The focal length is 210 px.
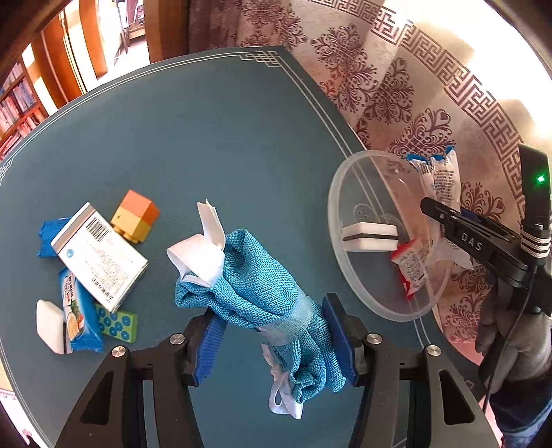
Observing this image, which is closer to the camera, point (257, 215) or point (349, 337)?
point (349, 337)

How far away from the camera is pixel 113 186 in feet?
0.641

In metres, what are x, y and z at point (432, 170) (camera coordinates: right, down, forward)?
(0.174, -0.080, 0.183)

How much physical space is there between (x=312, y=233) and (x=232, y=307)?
0.165 metres

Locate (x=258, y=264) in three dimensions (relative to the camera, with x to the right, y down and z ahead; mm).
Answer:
(-8, 10, 94)

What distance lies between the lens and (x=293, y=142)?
262mm

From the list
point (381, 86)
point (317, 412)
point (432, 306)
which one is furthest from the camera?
point (381, 86)

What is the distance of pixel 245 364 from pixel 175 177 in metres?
0.216

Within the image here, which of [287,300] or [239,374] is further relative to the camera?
[239,374]

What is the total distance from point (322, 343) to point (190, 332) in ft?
0.207

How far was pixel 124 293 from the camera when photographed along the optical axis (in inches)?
5.92

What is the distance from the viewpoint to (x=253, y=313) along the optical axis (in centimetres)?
8.8

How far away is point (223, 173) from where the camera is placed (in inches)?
9.05

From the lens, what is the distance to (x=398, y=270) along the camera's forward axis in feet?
0.823

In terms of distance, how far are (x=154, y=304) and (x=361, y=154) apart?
297 mm

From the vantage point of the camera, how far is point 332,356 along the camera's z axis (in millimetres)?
95

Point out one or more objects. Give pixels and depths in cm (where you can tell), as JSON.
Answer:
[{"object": "blue snack wrapper", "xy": [78, 314]}, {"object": "round table", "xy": [206, 137], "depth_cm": 23.6}, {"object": "rolled teal cloth", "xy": [255, 275], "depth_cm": 9.1}, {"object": "clear plastic bowl", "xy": [376, 280]}, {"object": "barcode", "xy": [98, 229], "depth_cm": 15.1}]

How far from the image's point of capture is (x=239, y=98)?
0.263 metres
